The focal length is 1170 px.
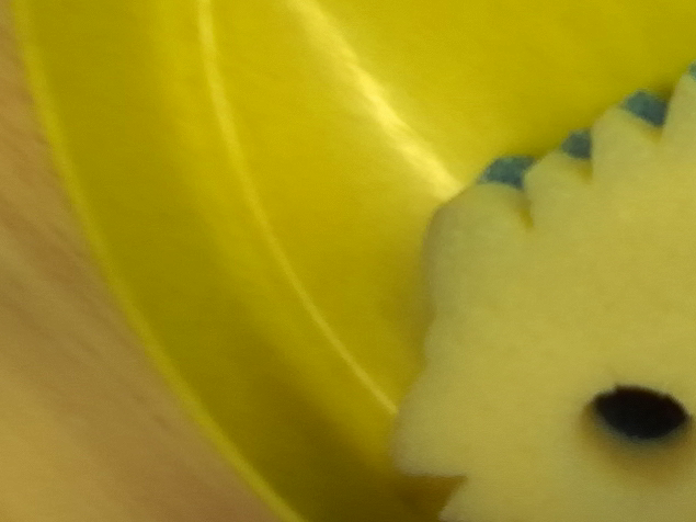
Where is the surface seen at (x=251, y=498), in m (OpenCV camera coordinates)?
(-0.018, 0.045, 0.224)

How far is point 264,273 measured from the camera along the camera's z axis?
20.3cm

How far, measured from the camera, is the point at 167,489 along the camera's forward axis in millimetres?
228

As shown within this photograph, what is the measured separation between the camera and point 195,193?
0.201 m

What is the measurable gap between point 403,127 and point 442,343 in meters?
0.046

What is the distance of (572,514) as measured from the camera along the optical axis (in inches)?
6.51

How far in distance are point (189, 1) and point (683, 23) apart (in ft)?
0.255

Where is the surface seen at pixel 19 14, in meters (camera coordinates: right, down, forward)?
(-0.045, -0.035, 0.186)

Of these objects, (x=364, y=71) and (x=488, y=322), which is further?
(x=364, y=71)

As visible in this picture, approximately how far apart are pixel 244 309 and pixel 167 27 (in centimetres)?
4.6

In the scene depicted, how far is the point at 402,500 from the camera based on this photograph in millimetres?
200

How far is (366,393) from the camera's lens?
0.670 ft

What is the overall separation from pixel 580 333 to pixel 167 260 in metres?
0.072

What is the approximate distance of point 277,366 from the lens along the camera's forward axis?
20.0 cm

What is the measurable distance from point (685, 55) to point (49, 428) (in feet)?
0.441

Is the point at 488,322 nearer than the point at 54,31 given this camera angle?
Yes

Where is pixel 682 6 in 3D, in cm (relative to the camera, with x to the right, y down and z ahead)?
(5.1, -4.0, 17.9)

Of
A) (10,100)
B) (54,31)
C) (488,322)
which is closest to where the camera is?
(488,322)

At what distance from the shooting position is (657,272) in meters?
0.150

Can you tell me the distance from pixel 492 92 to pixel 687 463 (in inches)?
2.67

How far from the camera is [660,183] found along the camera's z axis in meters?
0.147

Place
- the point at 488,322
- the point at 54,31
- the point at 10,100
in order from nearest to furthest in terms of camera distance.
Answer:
the point at 488,322
the point at 54,31
the point at 10,100
